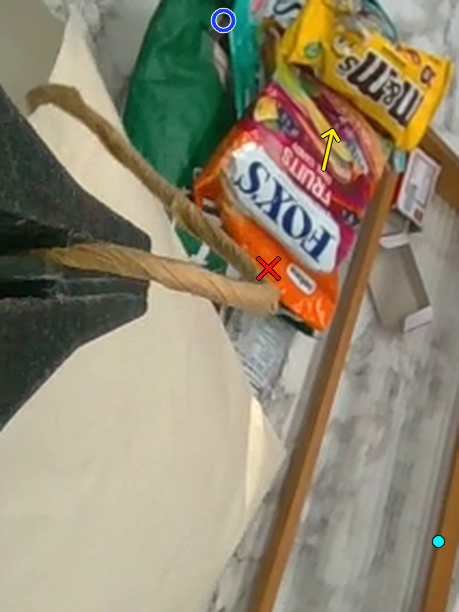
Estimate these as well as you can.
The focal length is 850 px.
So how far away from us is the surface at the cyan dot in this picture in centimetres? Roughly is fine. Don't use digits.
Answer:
seventy centimetres
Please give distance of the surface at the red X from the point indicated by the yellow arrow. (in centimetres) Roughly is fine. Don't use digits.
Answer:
ten centimetres
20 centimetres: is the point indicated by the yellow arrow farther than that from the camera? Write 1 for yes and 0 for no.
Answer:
1
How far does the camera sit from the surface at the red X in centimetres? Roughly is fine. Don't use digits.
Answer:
fifty centimetres
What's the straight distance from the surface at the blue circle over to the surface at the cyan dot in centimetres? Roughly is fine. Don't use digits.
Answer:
forty-five centimetres
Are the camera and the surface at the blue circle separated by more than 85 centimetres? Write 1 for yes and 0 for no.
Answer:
0
